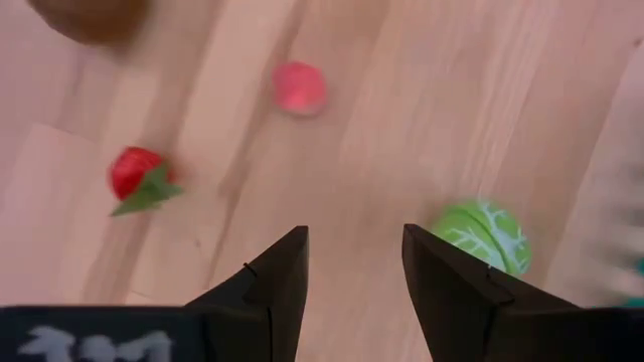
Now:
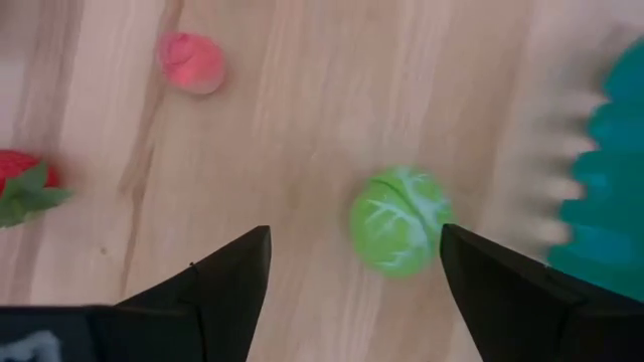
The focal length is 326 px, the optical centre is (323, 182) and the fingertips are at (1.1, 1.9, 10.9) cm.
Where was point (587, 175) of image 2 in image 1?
out of view
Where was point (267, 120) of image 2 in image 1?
[356, 145]
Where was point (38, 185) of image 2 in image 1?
[161, 180]
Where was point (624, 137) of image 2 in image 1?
out of view
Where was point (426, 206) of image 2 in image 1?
[506, 241]
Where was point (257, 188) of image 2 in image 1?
[337, 204]
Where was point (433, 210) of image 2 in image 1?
[512, 245]
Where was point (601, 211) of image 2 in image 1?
out of view
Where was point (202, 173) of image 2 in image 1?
[292, 185]
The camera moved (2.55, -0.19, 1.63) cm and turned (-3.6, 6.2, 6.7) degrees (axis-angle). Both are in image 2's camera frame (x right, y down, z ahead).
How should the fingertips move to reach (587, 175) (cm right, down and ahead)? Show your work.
In image 1: out of view, so can't triangulate
Depth by eye ≈ 16.9 cm
Right of the camera = (x - centre x) * depth / focal length = (587 - 323) * 16.9 / 326 = 13.7 cm
Down from the camera = (y - centre y) * depth / focal length = (175 - 182) * 16.9 / 326 = -0.4 cm
Offset = (right, down, depth) - fingertips = (13.7, -0.4, 16.9) - (1.1, 1.9, 10.9) = (12.6, -2.3, 6.0) cm
Between the fingers? no
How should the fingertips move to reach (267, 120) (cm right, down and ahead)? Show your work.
In image 1: (356, 145)
Lens distortion: small
With the camera's turn undone = (356, 145) rotated by (3.6, -6.2, -6.7) degrees = (315, 123)
Disparity in x = 315 - 267 = 48 px
Pixels from centre = 315 - 323 = -8 px
Depth = (focal length * move right - pixels from centre * move ahead) / disparity = (326 * 2.55 - (-8) * 1.63) / 48 = (831.3 - (-13.04)) / 48 = 844.34 / 48 = 17.6 cm
Right of the camera = (x - centre x) * depth / focal length = (267 - 323) * 17.6 / 326 = -3.0 cm
Down from the camera = (y - centre y) * depth / focal length = (120 - 182) * 17.6 / 326 = -3.3 cm
Offset = (right, down, depth) - fingertips = (-3.0, -3.3, 17.6) - (1.1, 1.9, 10.9) = (-4.1, -5.2, 6.7) cm
Between the fingers? no
